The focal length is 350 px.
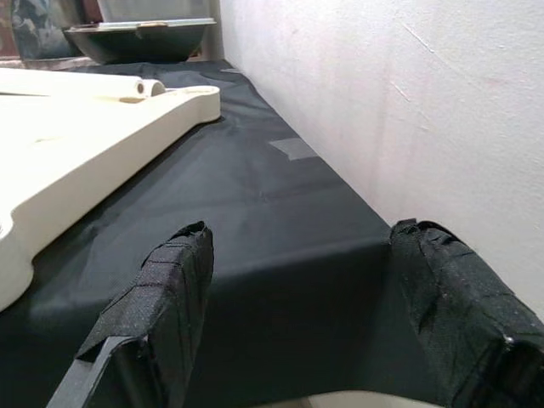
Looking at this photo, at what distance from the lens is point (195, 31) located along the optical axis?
94.0 centimetres

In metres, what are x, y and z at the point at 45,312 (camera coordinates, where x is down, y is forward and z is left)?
(0.062, 0.191, 0.124)

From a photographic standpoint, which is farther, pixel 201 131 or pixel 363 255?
pixel 201 131

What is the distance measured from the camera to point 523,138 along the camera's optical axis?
23.2cm

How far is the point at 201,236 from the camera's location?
0.317 ft

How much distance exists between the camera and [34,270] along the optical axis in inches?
8.38

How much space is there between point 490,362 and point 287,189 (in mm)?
238

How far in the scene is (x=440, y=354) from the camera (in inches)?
3.02

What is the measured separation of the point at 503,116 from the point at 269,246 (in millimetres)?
189

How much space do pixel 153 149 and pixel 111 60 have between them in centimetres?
79.0

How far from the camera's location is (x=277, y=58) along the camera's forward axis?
0.600 meters

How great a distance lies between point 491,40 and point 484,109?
1.84 inches

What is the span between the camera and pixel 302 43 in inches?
19.77

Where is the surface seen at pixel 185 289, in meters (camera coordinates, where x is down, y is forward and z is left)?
(0.020, 0.078, 0.019)

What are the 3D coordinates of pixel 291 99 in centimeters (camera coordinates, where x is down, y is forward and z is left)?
(-16.9, 57.8, -3.5)

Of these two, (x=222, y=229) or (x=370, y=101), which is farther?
(x=370, y=101)

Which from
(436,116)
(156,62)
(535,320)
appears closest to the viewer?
(535,320)

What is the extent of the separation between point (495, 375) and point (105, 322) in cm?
7.1

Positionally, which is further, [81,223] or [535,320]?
[81,223]

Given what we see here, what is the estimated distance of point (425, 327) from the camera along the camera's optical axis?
8.3 centimetres

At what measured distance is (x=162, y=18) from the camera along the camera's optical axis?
963 millimetres

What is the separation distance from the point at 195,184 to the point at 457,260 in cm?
25.8

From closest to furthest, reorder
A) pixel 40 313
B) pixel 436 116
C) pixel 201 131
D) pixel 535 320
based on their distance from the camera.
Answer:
pixel 535 320
pixel 40 313
pixel 436 116
pixel 201 131
